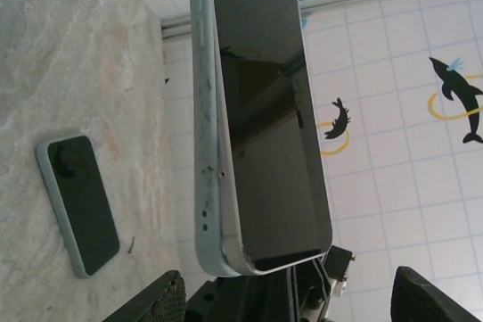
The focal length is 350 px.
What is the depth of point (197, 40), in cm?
12.6
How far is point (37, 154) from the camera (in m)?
0.33
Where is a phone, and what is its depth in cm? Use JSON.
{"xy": [66, 160], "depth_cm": 35.6}
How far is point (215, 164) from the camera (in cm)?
11.7
